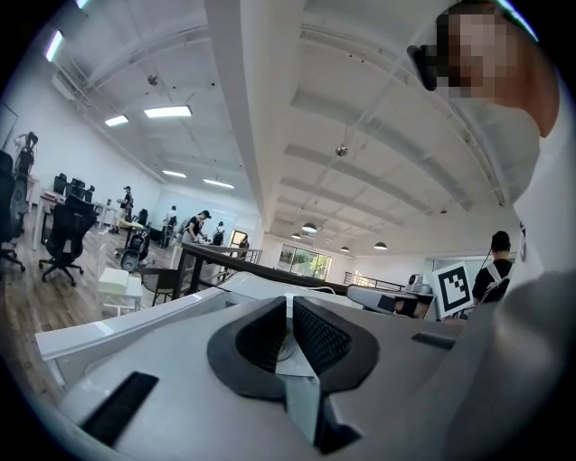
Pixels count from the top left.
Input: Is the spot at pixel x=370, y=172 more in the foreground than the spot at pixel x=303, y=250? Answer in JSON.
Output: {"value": true}
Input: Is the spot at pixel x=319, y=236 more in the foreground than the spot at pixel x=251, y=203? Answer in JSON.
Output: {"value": false}
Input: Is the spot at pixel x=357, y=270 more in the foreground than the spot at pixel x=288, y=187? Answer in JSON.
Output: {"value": false}
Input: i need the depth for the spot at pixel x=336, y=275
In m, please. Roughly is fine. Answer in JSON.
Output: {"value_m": 6.7}
